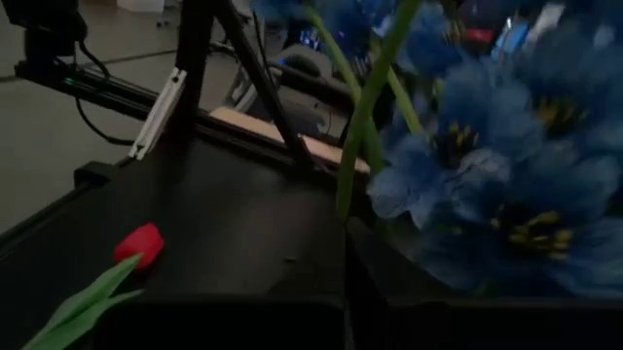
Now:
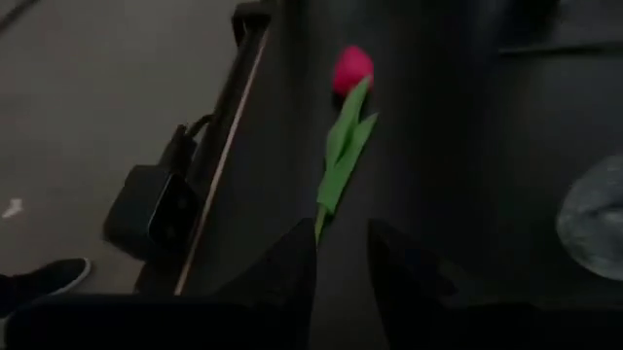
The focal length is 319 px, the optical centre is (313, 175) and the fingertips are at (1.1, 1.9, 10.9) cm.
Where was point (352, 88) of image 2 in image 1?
[122, 261]
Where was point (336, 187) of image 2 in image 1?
out of view
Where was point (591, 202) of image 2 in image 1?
out of view
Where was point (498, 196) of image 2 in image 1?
out of view
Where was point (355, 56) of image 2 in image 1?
[143, 233]
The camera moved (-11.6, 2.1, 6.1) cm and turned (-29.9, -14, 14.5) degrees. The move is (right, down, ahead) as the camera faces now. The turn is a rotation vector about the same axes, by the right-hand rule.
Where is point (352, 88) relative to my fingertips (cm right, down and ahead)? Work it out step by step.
Match in image 1: (122, 261)
Lens distortion: small
With the camera's turn undone = (122, 261) rotated by (29.9, 14, -14.5) degrees = (224, 122)
Parallax in x = 224 - 352 = -128 px
Pixels from centre = 224 - 313 = -89 px
Depth = (focal length × move right - pixels from centre × move ahead) / parallax = (319 × (-11.6) - (-89) × 6.1) / (-128) = (-3700.4 - (-542.9)) / (-128) = -3157.5 / (-128) = 24.7 cm
Right of the camera = (x - centre x) × depth / focal length = (352 - 313) × 24.7 / 319 = 3.0 cm
Down from the camera = (y - centre y) × depth / focal length = (88 - 175) × 24.7 / 319 = -6.7 cm
From the fingertips = (right, down, depth) - fingertips = (3.0, -6.7, 24.7) - (1.1, 1.9, 10.9) = (1.9, -8.6, 13.8) cm
Between the fingers? no
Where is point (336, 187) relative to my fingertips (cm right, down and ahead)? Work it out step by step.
Match in image 1: out of view, so can't triangulate
Depth by eye ≈ 20.8 cm
Right of the camera = (x - centre x) × depth / focal length = (336 - 313) × 20.8 / 319 = 1.5 cm
Down from the camera = (y - centre y) × depth / focal length = (187 - 175) × 20.8 / 319 = 0.8 cm
From the fingertips = (right, down, depth) - fingertips = (1.5, 0.8, 20.8) - (1.1, 1.9, 10.9) = (0.4, -1.1, 9.9) cm
Between the fingers? no
